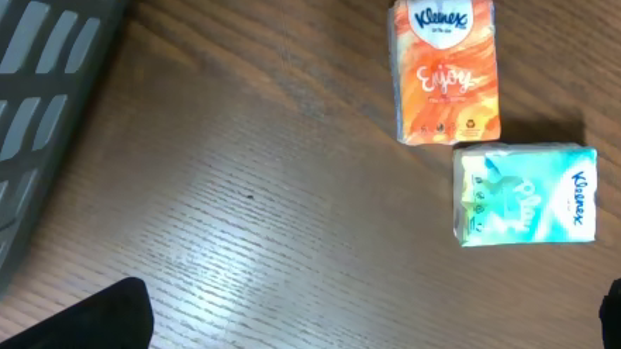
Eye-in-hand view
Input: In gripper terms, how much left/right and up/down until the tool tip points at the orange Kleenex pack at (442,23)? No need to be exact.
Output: 4 centimetres to the right; 3 centimetres up
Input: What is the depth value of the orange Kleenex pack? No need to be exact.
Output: approx. 23 centimetres
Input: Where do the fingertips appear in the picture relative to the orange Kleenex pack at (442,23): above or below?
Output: below
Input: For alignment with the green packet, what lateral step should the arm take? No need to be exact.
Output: 8 centimetres to the right
